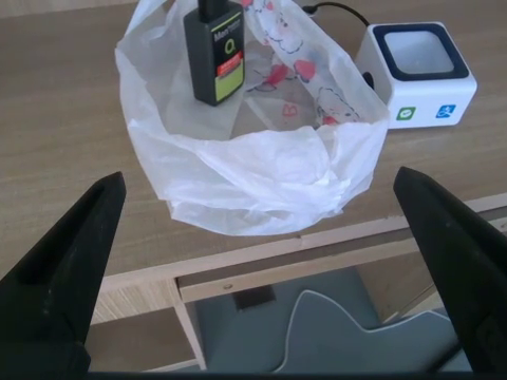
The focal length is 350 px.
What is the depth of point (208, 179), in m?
0.251
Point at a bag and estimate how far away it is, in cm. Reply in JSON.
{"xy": [260, 163], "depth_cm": 22.7}
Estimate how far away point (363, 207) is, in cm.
32.9
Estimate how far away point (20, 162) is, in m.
0.355
